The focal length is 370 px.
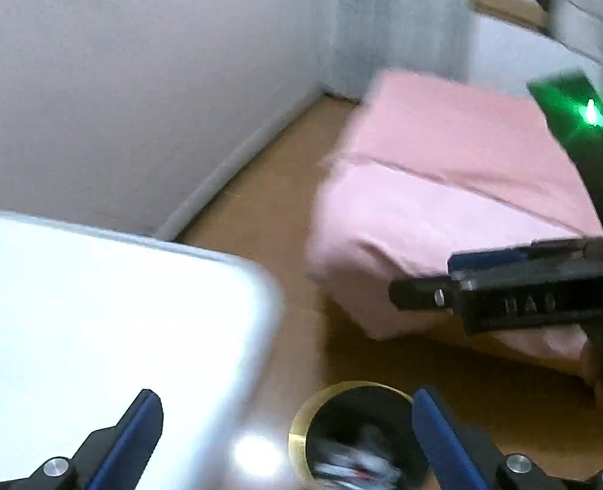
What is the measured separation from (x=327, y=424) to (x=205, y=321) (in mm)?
565

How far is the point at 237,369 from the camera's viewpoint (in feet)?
0.59

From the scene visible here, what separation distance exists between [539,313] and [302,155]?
6.124 ft

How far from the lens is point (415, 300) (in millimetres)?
182

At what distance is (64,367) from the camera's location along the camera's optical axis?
0.17m

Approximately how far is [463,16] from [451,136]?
1.86m

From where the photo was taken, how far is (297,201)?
60.61 inches

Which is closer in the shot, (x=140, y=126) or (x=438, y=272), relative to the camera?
(x=438, y=272)

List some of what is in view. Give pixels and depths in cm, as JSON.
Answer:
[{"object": "trash bin", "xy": [363, 448], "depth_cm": 65.6}, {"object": "glossy wooden floor", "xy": [283, 278], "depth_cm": 116.2}]

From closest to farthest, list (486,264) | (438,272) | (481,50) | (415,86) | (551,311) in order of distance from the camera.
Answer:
(551,311) → (486,264) → (438,272) → (415,86) → (481,50)

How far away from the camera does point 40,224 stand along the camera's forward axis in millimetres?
277

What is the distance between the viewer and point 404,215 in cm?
69.8

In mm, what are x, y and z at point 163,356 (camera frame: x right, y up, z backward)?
(-75, -59, -182)

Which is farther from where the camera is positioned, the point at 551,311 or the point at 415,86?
the point at 415,86

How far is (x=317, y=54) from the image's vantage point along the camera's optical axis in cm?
247.9

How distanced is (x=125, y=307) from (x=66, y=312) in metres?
0.04

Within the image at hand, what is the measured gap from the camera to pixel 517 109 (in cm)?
156.6

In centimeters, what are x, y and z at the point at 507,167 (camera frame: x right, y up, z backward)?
(63.9, 26.2, -99.8)
